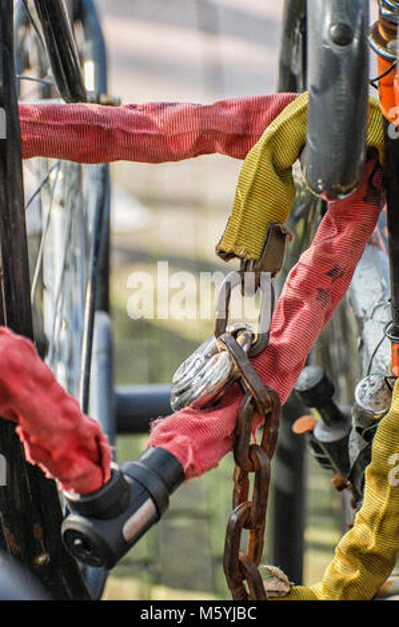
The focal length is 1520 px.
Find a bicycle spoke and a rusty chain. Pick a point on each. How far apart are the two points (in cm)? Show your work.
Bicycle spoke: at (43, 238), depth ≈ 121.2 cm
Rusty chain: at (250, 454), depth ≈ 85.9 cm
Difference across the image ≈ 20.7 cm
Depth difference = 121.2 - 85.9 = 35.3 cm
Distance = √(difference across the image² + depth difference²) = √(20.7² + 35.3²) = 40.9 cm
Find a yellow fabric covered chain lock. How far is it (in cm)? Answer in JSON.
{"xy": [275, 179], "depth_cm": 91.5}
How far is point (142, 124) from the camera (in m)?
0.972
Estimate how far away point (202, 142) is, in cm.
97.0
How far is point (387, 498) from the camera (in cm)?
91.9
